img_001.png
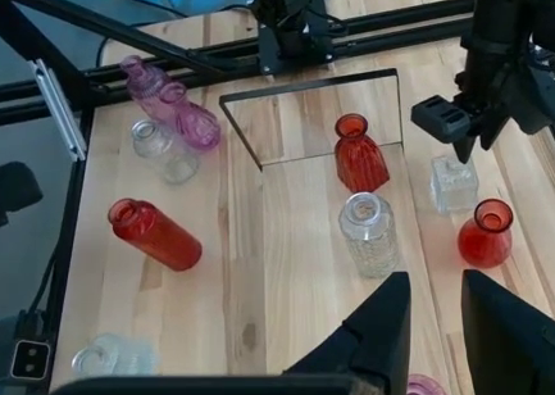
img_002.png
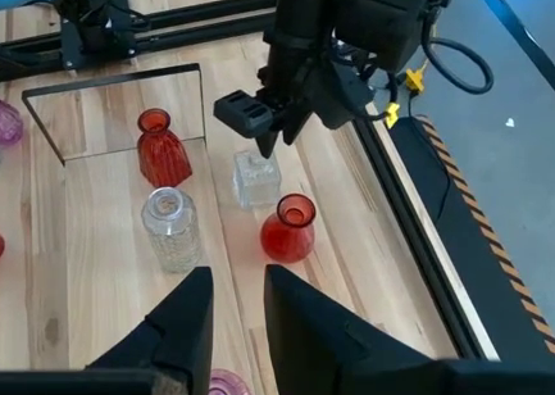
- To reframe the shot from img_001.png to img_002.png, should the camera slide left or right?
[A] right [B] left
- A
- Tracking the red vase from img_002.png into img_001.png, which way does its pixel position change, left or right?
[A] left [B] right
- B
